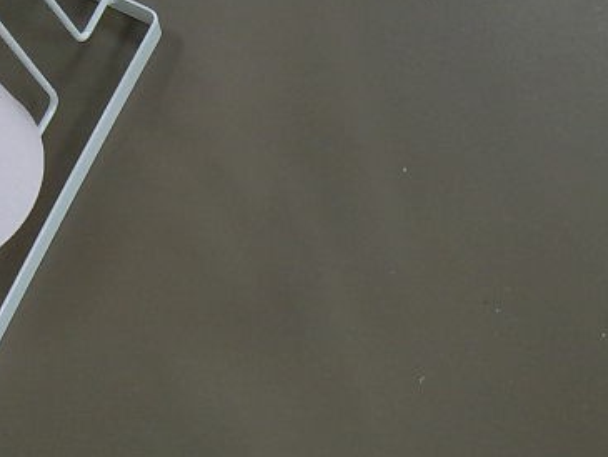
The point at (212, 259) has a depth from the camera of 0.34 metres.
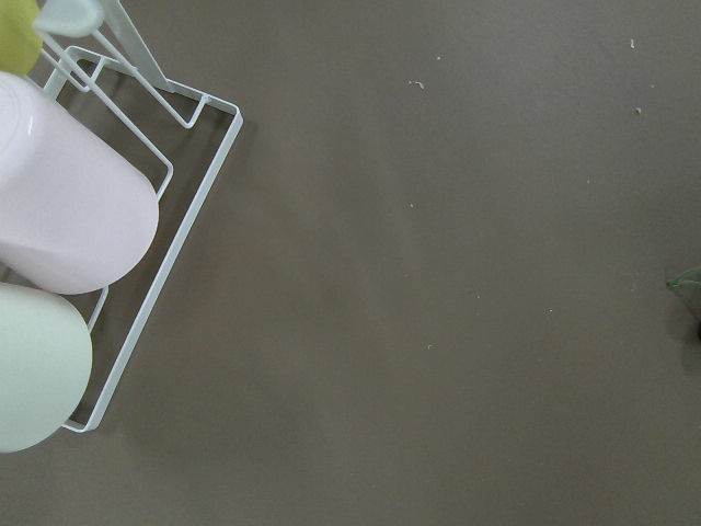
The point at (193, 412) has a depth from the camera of 0.31 metres.
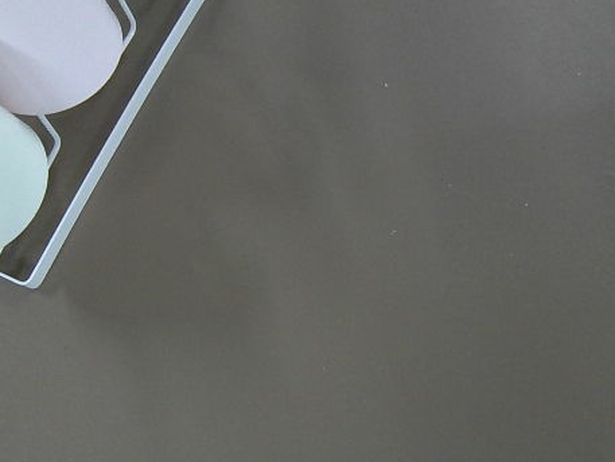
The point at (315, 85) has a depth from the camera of 0.40 metres.
